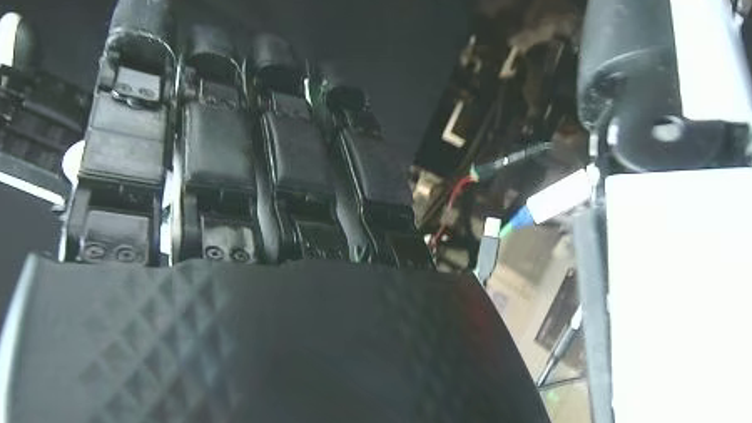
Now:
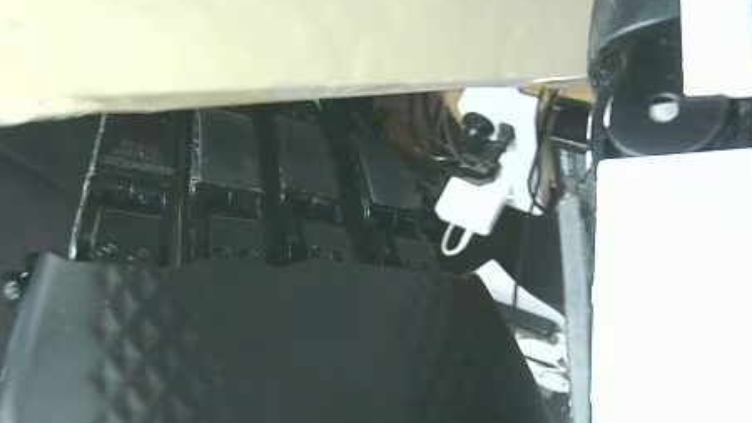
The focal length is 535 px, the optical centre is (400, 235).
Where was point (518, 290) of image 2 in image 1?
hidden
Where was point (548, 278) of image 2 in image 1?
hidden
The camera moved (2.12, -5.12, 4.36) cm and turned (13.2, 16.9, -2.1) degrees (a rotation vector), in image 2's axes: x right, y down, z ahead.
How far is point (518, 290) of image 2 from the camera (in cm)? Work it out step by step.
Same point in image 1: hidden, so can't triangulate
Depth by eye ≈ 76.0 cm
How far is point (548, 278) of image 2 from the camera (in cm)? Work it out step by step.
Same point in image 1: hidden, so can't triangulate
Depth by eye ≈ 72.1 cm
